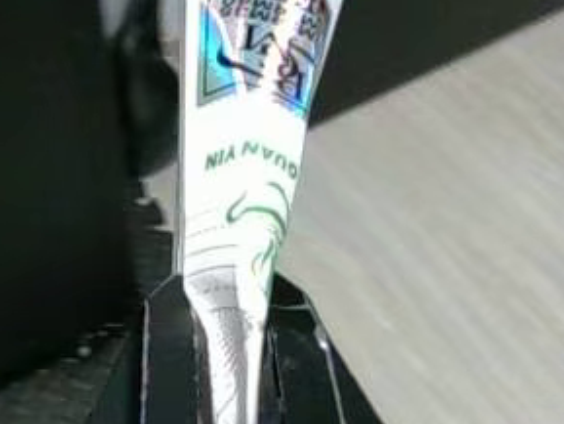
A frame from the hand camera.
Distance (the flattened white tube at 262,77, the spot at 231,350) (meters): 0.037
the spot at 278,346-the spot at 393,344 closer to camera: spot at 278,346
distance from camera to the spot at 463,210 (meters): 1.114
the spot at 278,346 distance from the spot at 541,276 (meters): 1.030
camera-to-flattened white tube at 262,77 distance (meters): 0.105
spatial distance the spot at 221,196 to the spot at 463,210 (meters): 1.045
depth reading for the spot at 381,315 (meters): 1.000
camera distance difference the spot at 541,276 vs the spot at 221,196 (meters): 0.965
